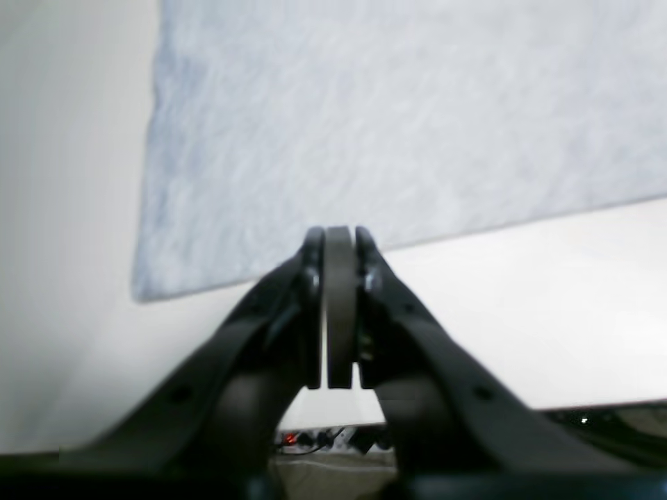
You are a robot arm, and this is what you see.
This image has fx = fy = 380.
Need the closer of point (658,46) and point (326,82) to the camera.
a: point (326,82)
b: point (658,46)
b: point (658,46)
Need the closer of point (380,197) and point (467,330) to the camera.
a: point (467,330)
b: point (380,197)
a: point (467,330)
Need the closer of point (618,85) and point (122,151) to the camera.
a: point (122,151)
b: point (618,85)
b: point (618,85)
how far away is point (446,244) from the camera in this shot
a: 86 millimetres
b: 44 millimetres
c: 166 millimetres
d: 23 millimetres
c: 166 millimetres
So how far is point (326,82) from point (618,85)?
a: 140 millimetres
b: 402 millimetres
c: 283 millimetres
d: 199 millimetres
a: 140 millimetres
